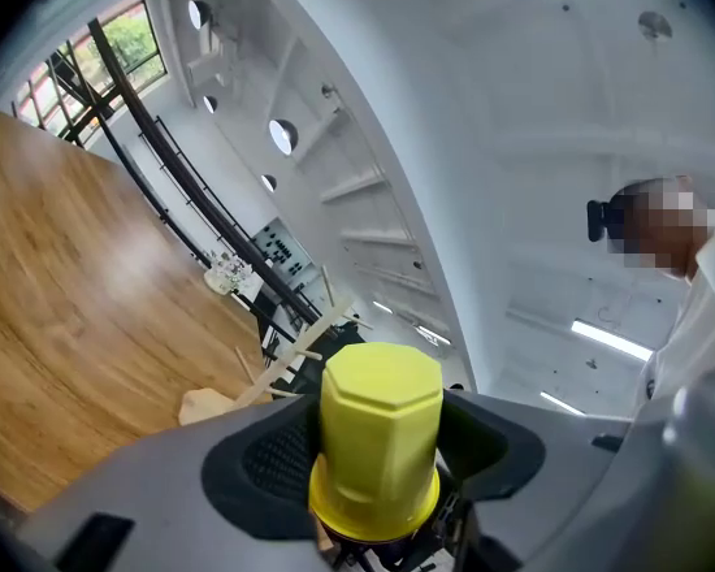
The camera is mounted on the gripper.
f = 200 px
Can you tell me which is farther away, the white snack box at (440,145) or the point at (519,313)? I don't see a white snack box.
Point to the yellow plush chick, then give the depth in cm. The camera can't see the yellow plush chick from here.
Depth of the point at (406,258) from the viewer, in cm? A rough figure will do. 507 cm
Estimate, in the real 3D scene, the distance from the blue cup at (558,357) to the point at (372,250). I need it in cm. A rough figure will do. The camera can't see the blue cup from here.
